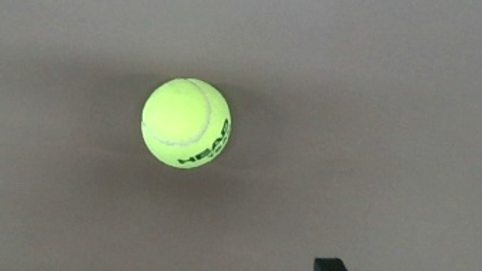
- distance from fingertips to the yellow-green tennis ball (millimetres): 229
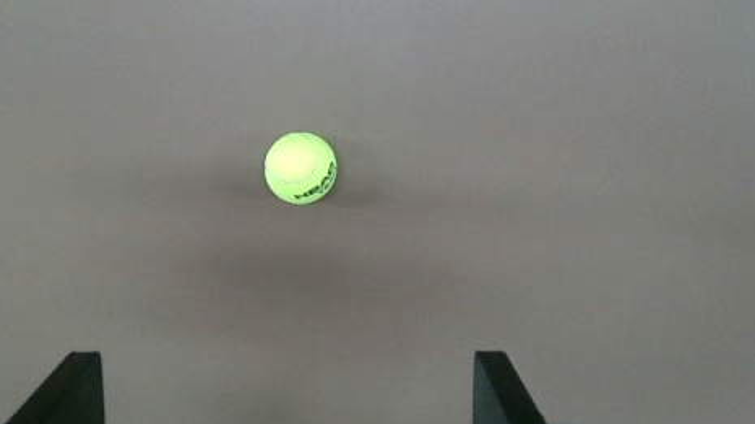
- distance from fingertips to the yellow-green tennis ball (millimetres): 399
